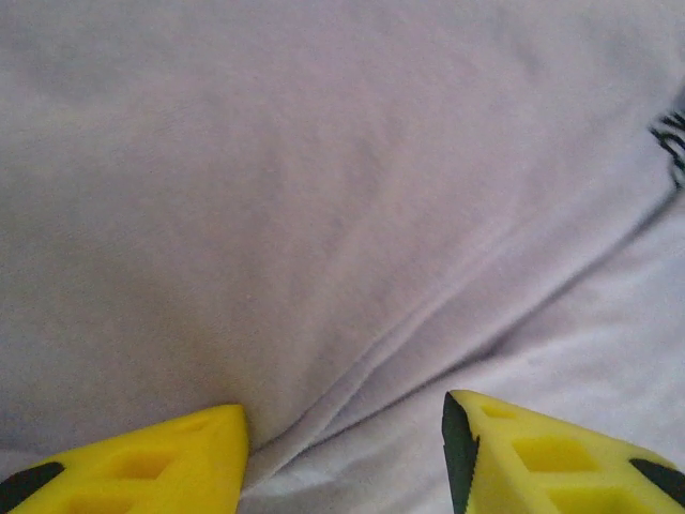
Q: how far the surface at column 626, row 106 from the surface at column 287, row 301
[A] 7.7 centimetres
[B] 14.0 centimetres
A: B
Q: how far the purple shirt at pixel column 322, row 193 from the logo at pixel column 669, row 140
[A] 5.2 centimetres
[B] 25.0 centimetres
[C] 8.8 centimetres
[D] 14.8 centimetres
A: D
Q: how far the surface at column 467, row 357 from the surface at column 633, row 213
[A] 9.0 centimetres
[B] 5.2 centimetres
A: A
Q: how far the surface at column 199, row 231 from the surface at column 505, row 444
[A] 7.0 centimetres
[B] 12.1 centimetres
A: A
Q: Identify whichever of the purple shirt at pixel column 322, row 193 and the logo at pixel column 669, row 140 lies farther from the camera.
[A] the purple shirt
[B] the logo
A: B
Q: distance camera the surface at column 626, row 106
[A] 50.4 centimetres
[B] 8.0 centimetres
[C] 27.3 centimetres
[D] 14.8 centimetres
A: D
